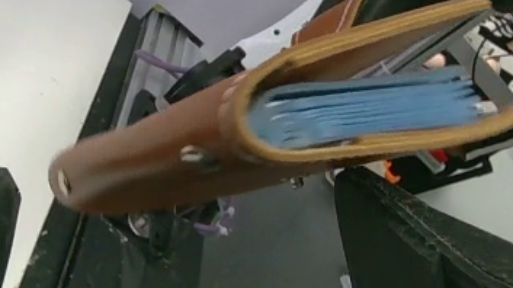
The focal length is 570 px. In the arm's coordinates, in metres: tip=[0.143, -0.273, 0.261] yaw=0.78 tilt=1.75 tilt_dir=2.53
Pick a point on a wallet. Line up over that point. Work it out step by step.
Wallet: at (191, 153)
Going straight down, the gripper lands: below the image
Gap right in the image ≈ -0.015 m
Gap up in the image ≈ -0.021 m, ignoring height (the point only appears above the landing spot because of the viewpoint)
Image right, in the arm's axes = (cos(yaw), sin(yaw)) = (cos(0.78), sin(0.78)) = (0.711, 0.703)
Image up, in the arm's axes = (-sin(yaw), cos(yaw)) = (-0.703, 0.711)
Move = gap right × image right + gap up × image up = -0.015 × (0.711, 0.703) + (-0.021) × (-0.703, 0.711) = (0.004, -0.025) m
Goal = tip + move = (0.143, -0.273) + (0.004, -0.025) = (0.147, -0.298) m
Length of the move = √(0.004² + (-0.025)²) = 0.025 m
Already lined up (within 0.02 m)? 0.025 ≥ 0.02, so no
